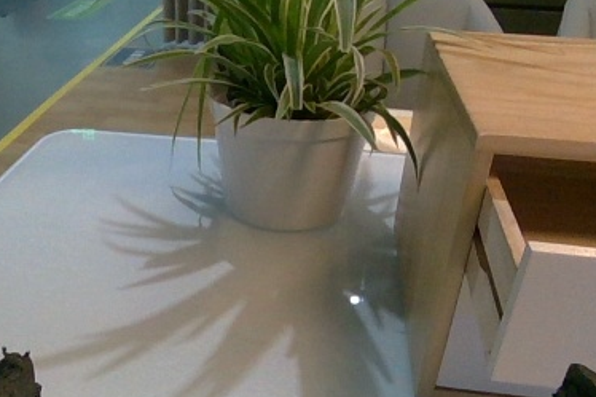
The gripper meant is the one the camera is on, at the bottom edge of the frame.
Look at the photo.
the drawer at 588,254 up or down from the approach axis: Down
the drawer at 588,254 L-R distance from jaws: Right by 5.7 inches
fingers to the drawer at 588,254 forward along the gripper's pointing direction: 6.2 inches
